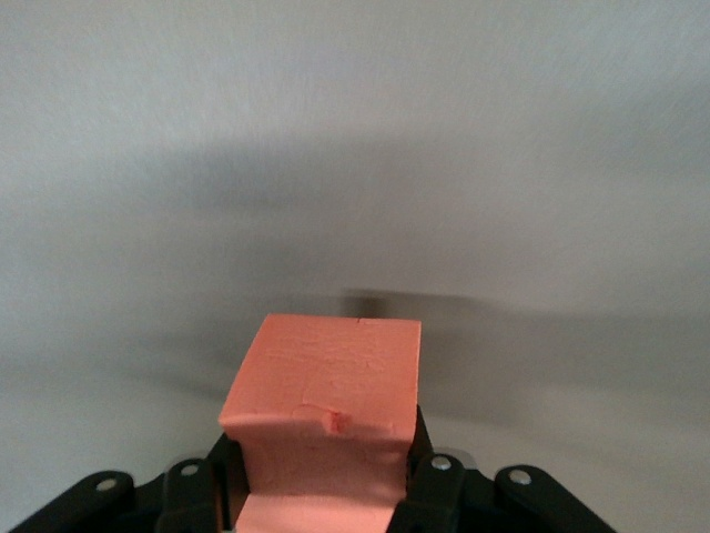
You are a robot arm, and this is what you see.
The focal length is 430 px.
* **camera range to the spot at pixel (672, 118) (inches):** 6
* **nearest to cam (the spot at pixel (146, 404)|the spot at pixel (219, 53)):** spot at pixel (219, 53)
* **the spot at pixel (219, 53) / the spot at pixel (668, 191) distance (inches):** 8
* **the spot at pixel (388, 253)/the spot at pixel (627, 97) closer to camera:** spot at pixel (627, 97)
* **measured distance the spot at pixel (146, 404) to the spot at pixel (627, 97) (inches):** 12
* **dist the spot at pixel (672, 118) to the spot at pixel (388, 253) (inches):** 5
